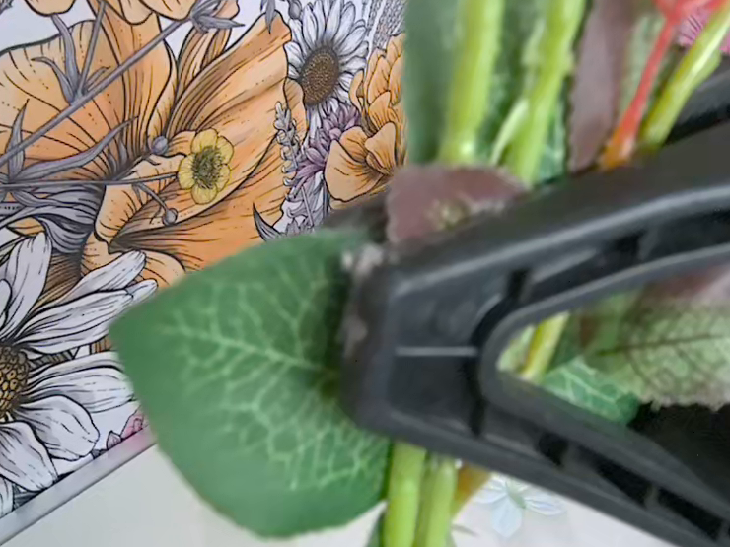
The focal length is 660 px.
Please tell me the depth of the bare stem at pixel (401, 534) as seen from the camera.
(a) 17 cm (b) 9 cm
Answer:
b
Is it more than 20 cm from the camera to pixel (210, 119)?
(a) No (b) Yes
Answer:
b
Do you think pixel (190, 34) or pixel (236, 228) is closer to the camera?
(a) pixel (236, 228) (b) pixel (190, 34)
Answer:
b
Estimate the camera's range to pixel (95, 236).
(a) 98 cm (b) 54 cm
Answer:
b
Not the pixel distance, the real one: how far is the bare stem at pixel (401, 534) from pixel (236, 228)?
(a) 28 cm (b) 6 cm (c) 13 cm (d) 59 cm
Answer:
d
Depth of pixel (2, 520) from the viewer?
(a) 170 cm (b) 287 cm (c) 100 cm (d) 59 cm
Answer:
d
what is distance of pixel (39, 153) to the camera
(a) 47 cm (b) 24 cm
Answer:
a
i need the depth for pixel (62, 160)
(a) 49 cm (b) 26 cm
Answer:
a
